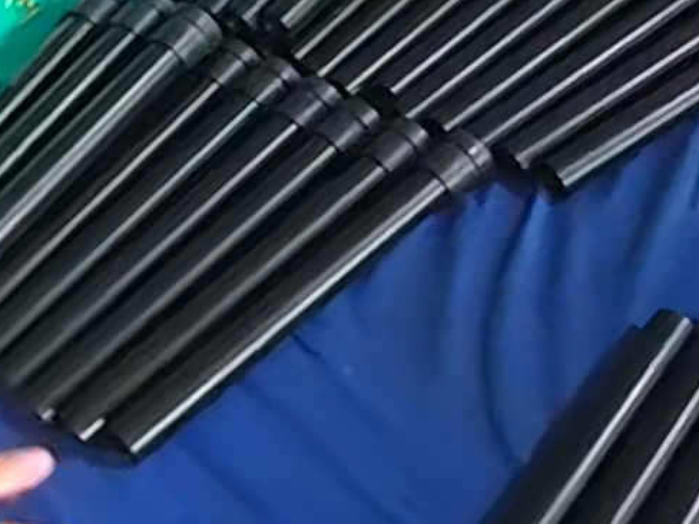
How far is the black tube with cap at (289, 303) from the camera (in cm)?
51.5
